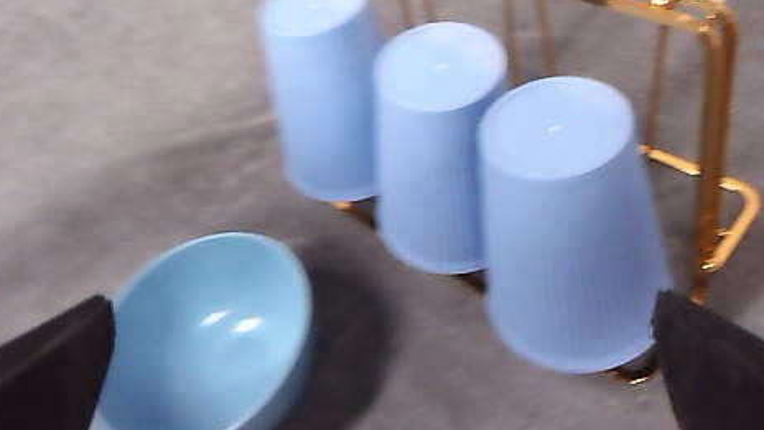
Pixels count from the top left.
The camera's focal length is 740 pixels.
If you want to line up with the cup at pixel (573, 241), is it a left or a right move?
Compared with the jaws, the cup at pixel (573, 241) is off to the right.

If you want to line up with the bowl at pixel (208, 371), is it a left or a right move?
Compared with the jaws, the bowl at pixel (208, 371) is off to the left.

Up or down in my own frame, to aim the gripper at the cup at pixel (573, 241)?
To aim directly at the cup at pixel (573, 241), the end effector must shift, in its own frame, down.

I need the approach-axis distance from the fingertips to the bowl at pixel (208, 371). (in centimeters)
Looking down the gripper's axis, the fingertips are behind the bowl at pixel (208, 371) by 23.1 cm.

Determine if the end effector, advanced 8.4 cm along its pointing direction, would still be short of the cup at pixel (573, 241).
Yep.

